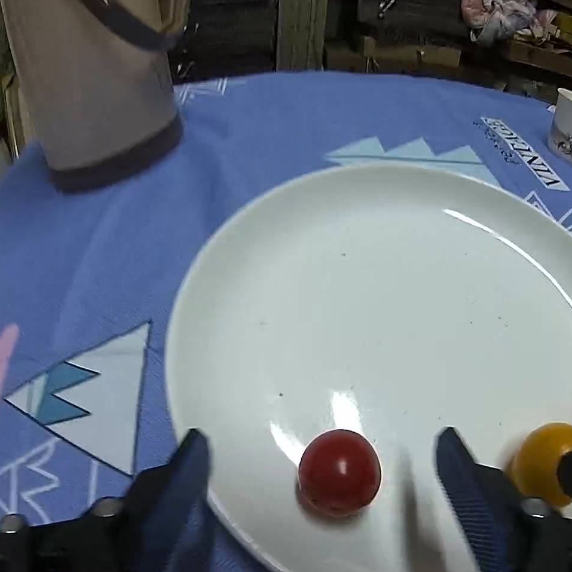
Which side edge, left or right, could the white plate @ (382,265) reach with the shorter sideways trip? right
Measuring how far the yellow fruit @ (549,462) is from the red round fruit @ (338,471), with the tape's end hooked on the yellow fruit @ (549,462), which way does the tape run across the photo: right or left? left
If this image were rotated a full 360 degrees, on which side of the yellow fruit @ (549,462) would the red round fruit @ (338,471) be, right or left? left
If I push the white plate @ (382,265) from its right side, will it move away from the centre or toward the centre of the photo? toward the centre
